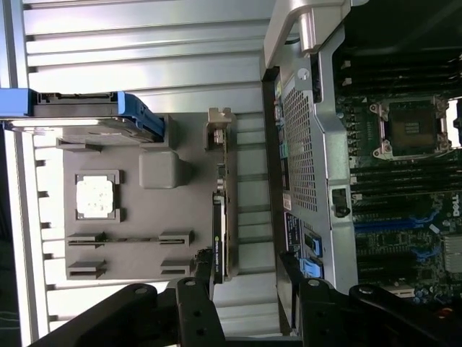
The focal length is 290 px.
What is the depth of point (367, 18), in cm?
25.1
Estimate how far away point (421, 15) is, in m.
0.26
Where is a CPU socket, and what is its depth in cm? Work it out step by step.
Pixel: (413, 128)
Edges: (379, 130), (446, 126)
Size in pixels = √((446 - 379)² + (130 - 126)²) = 67 px
Real size ≈ 8.1 cm
Depth = focal length × real size / size in pixels = 290 × 8.1 / 67 = 35.1 cm
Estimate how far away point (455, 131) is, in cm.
33.6
